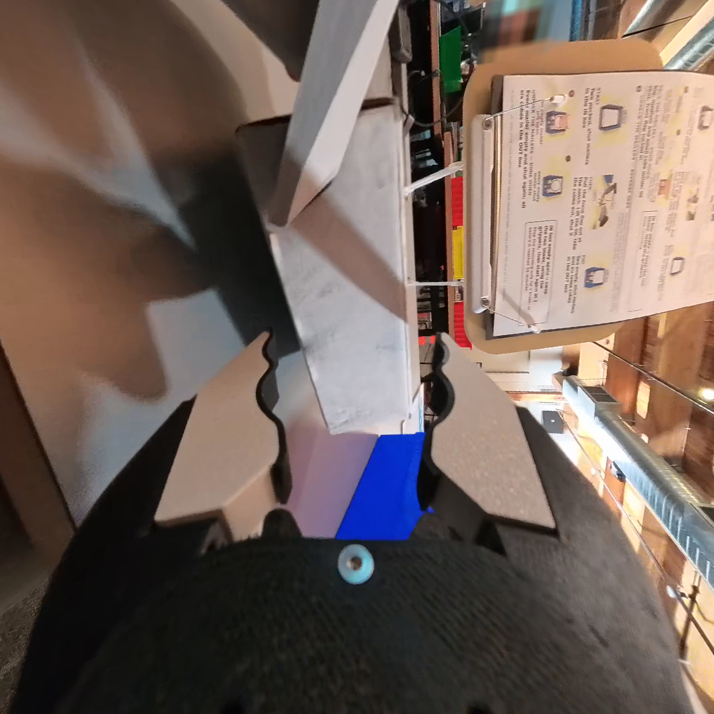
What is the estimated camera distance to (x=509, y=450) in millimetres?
74

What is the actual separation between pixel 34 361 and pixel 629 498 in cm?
672.4

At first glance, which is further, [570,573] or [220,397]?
[220,397]

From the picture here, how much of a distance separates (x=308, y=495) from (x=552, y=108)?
0.468 metres

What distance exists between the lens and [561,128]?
33.6cm

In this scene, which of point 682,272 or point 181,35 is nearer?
point 181,35

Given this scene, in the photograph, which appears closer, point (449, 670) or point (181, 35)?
point (449, 670)

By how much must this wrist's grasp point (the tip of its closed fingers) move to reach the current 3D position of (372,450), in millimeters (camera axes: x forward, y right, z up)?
(246, 21, -138)

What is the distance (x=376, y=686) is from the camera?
0.126ft

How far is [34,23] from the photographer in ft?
0.285

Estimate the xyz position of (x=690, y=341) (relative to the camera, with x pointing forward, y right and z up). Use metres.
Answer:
(3.506, 3.907, 0.181)

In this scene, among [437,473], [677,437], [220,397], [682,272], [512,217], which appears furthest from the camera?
[677,437]

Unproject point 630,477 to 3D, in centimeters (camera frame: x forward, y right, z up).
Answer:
(349.5, 318.6, -140.8)

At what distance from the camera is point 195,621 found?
4.3 cm

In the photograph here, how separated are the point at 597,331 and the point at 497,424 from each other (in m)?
0.448

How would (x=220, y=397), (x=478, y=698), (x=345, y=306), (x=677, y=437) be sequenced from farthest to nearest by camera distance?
1. (x=677, y=437)
2. (x=345, y=306)
3. (x=220, y=397)
4. (x=478, y=698)

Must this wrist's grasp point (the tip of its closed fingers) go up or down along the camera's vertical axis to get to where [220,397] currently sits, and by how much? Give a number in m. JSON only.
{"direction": "down", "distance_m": 0.027}

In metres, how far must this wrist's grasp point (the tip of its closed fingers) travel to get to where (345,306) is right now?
0.022

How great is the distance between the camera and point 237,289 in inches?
6.48

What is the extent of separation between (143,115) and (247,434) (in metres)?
0.132

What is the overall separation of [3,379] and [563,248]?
47.8 cm

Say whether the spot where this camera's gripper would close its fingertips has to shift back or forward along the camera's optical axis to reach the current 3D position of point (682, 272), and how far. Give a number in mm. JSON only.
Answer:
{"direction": "forward", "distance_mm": 277}

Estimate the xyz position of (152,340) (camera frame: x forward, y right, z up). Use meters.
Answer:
(0.119, -0.081, 0.007)

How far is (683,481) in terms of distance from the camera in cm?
289.5

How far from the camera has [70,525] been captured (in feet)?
0.312

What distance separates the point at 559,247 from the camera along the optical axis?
0.370 meters

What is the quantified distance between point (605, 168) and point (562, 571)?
47.6 cm
